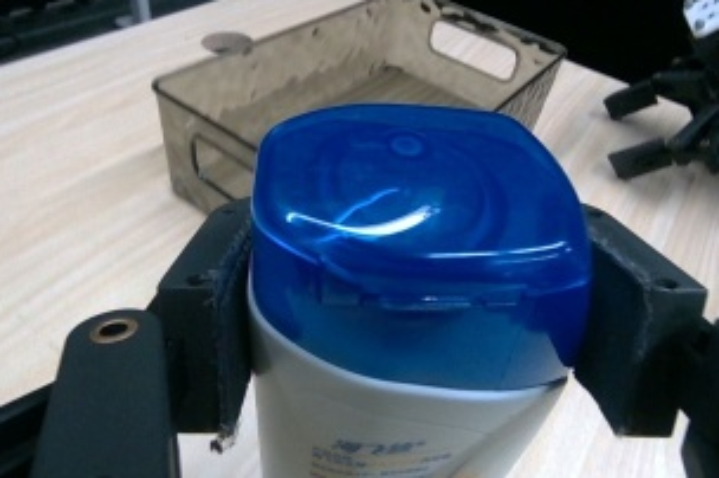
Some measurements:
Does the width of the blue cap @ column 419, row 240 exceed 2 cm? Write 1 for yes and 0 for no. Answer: 1
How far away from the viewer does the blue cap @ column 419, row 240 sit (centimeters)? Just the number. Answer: 6.9
